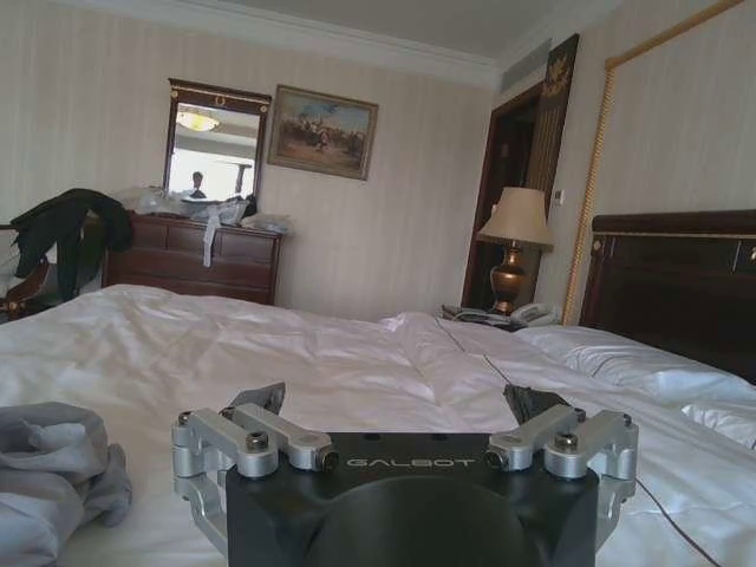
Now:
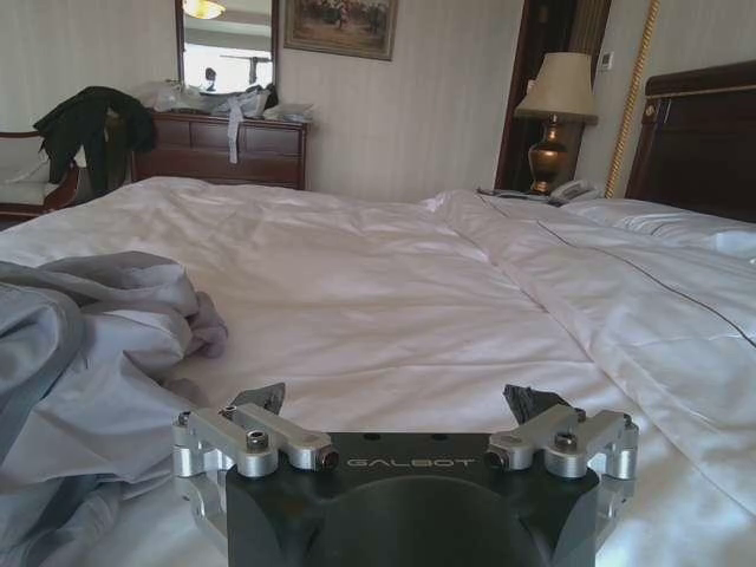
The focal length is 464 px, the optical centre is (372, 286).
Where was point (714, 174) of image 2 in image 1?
[656, 309]
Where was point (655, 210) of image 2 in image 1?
[605, 341]
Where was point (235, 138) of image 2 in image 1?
[211, 243]
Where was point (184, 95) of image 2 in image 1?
[166, 200]
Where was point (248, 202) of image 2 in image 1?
[206, 318]
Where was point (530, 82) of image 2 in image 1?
[494, 206]
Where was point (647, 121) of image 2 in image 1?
[595, 254]
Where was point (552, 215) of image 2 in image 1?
[504, 345]
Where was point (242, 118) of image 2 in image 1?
[219, 225]
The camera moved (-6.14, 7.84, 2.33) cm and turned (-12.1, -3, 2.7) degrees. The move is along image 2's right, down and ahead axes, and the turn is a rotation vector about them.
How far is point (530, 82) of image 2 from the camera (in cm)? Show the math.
Same point in image 1: (494, 206)
Lens distortion: small
With the camera's turn undone = (494, 206) rotated by (12.1, 3, -2.7) degrees = (523, 91)
Parallax in y = 91 - 82 = 9 px, too small to triangulate
Estimated depth ≈ 355.3 cm
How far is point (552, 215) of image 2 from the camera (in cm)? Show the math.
Same point in image 1: (504, 345)
Lens distortion: small
With the camera's turn undone = (504, 345) rotated by (12.1, 3, -2.7) degrees = (531, 240)
Parallax in y = 240 - 215 = 25 px
Pixels from centre = 240 - 286 = -46 px
Depth = (focal length * move down - pixels from centre * move ahead) / parallax = (464 * 7.84 - (-46) * 2.33) / 25 = (3637.76 - (-107.18)) / 25 = 3744.94 / 25 = 149.8 cm
